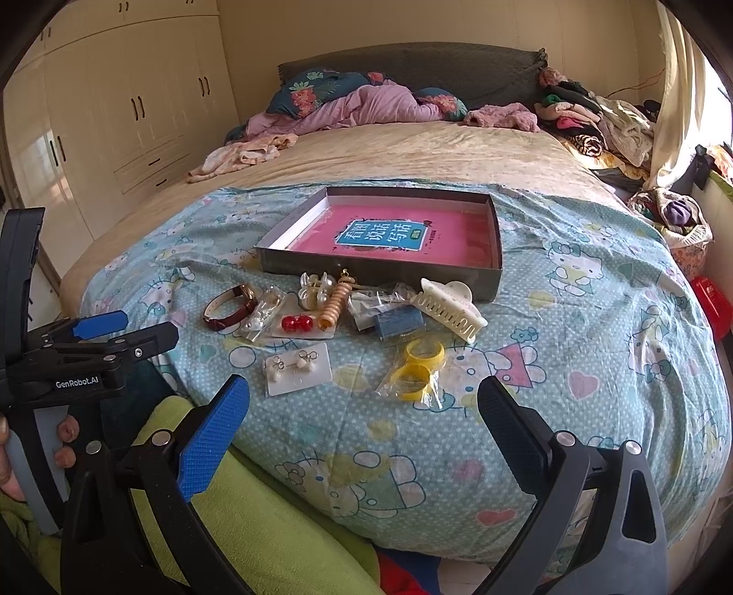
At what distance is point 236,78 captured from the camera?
202.7 centimetres

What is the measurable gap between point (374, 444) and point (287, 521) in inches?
4.56

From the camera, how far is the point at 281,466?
0.223 metres

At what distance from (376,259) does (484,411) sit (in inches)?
8.38

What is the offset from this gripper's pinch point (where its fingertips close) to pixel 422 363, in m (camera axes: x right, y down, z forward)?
(0.049, 0.017, 0.107)

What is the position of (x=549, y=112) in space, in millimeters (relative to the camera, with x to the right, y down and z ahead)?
(1119, -1141, 1134)

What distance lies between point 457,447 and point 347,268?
215mm

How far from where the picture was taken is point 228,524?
6.03 inches

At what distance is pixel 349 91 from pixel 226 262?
4.874ft

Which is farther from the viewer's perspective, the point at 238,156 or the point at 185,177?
the point at 185,177

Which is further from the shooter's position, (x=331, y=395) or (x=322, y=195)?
(x=322, y=195)

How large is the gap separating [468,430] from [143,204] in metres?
1.513

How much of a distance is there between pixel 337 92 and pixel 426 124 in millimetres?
541

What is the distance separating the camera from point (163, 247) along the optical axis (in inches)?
19.96

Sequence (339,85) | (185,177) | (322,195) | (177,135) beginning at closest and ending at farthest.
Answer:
(322,195) < (185,177) < (339,85) < (177,135)

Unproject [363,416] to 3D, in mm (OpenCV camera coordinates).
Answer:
(0, 95, 218)

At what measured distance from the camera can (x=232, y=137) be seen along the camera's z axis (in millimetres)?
1310

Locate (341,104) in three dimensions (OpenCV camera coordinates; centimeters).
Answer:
(-12.9, -112.1, 132.1)

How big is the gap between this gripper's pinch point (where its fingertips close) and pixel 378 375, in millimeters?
119

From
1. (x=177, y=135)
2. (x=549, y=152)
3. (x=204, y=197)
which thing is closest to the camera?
(x=204, y=197)

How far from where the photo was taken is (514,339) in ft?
0.801

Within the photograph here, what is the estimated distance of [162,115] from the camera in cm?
152.2

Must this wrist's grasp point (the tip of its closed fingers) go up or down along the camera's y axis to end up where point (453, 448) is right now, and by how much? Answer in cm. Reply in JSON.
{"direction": "down", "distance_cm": 7.7}

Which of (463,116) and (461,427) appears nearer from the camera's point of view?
(461,427)

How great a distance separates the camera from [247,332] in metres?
0.294

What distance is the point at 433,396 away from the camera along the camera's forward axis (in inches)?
8.65

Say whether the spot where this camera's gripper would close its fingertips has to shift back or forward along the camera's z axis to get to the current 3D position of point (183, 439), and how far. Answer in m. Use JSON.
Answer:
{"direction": "back", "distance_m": 0.063}
